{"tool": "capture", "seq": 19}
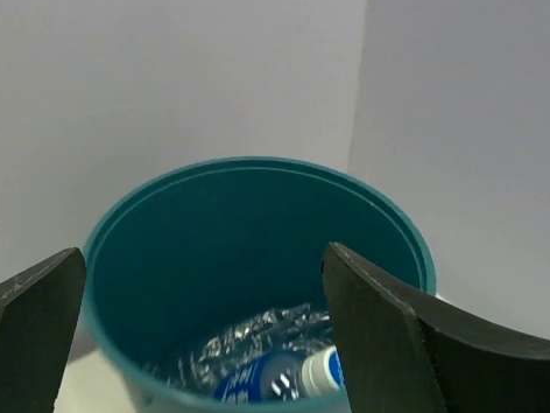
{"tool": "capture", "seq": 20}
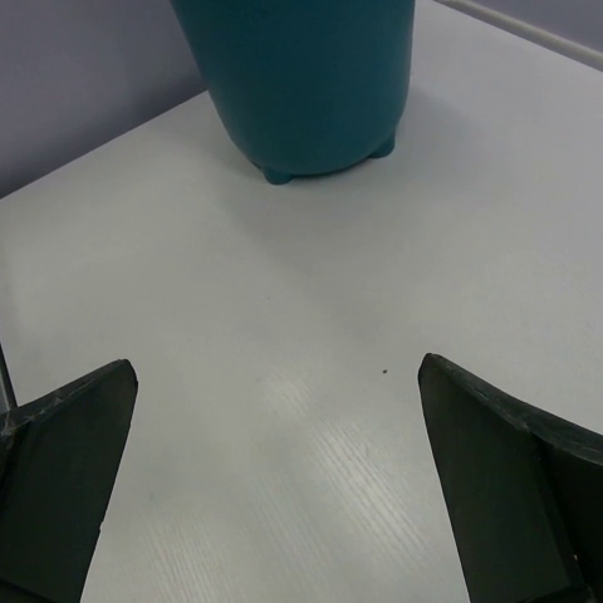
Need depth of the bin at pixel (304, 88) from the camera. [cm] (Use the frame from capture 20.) The camera is 42.1 cm from the bin at pixel (304, 88).
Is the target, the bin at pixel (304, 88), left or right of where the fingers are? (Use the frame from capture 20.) Right, that's it.
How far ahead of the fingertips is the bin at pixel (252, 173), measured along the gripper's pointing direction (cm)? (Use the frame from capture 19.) 20.1 cm or so.
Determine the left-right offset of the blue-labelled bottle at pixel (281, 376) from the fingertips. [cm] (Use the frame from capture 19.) Around 4.5 cm right.
